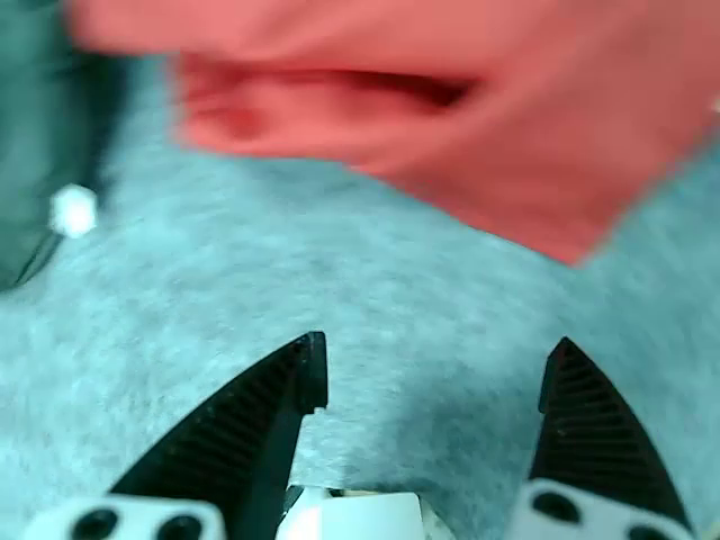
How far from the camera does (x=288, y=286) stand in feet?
0.678

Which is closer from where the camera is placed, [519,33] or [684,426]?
[519,33]

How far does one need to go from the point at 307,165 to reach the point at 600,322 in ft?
0.443

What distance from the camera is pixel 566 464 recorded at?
0.085 meters

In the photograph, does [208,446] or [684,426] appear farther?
[684,426]

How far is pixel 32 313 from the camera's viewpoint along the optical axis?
0.702 feet

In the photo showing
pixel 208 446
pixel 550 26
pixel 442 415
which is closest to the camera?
pixel 208 446

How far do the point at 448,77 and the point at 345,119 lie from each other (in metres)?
0.040

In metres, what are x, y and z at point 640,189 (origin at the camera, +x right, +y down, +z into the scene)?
(0.111, -0.028, 0.194)

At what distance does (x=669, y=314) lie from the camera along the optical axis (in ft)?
0.688

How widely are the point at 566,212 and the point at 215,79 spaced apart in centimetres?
14.0

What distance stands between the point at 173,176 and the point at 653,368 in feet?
0.693

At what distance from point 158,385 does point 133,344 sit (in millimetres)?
21

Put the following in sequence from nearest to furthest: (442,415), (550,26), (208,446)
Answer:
(208,446) < (550,26) < (442,415)

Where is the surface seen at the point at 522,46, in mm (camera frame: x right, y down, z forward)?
(61, -75, 179)

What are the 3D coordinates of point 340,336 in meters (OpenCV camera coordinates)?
(-0.002, 0.031, 0.212)

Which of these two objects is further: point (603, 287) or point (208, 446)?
point (603, 287)

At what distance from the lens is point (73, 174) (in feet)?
0.635

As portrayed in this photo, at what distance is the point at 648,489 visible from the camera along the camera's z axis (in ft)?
0.258

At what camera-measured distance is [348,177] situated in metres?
0.194

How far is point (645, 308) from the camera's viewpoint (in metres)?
0.209

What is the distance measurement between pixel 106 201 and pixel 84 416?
0.101m

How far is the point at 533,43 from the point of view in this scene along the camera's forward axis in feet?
0.585
